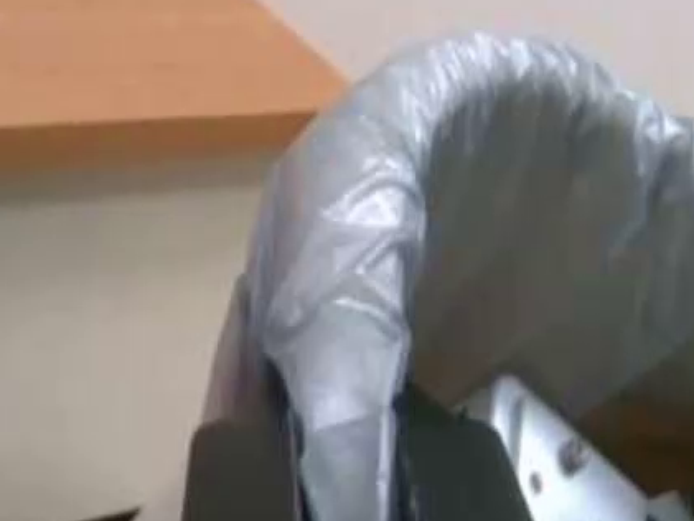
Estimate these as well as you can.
Prompt: Find the distance between the surface at <322, 246> and the camera.
Response: 12 centimeters

Prompt: quick q: the surface at <686, 84> under 50 centimeters from the cam?
Response: No

Prompt: Depth order question: does the surface at <314, 302> come after the surface at <528, 330> going away from the camera?
Response: No

Prompt: Say the depth of the surface at <684, 86>.
Response: 105 centimeters

Prompt: Estimate the true distance between the surface at <137, 7> and the surface at <684, 86>.
Response: 81 centimeters

Prompt: Estimate the extra distance from the camera to the surface at <137, 7> compared with the surface at <347, 371>.
Response: 31 centimeters

Prompt: Give me the direct distance from the surface at <347, 371> to the surface at <686, 84>.
Response: 103 centimeters

